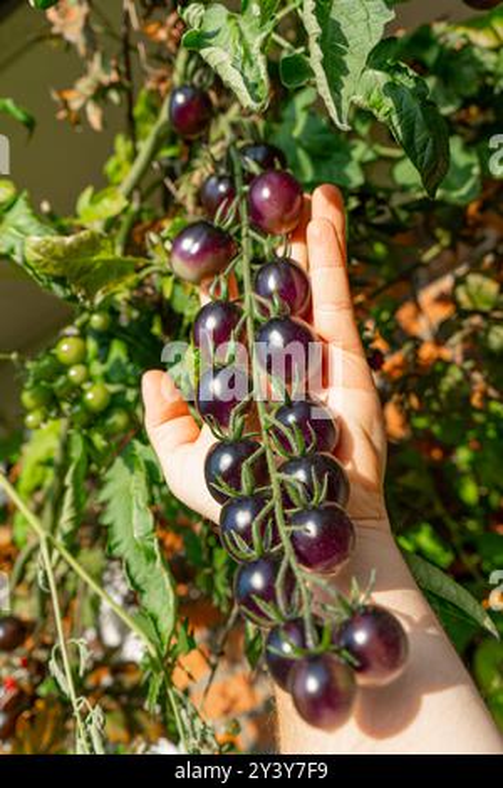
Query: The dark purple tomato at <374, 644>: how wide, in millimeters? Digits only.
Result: 29
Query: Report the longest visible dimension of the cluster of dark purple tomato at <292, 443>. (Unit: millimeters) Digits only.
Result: 259
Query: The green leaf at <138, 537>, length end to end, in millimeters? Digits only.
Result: 105
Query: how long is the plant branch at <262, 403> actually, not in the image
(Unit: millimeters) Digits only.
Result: 198
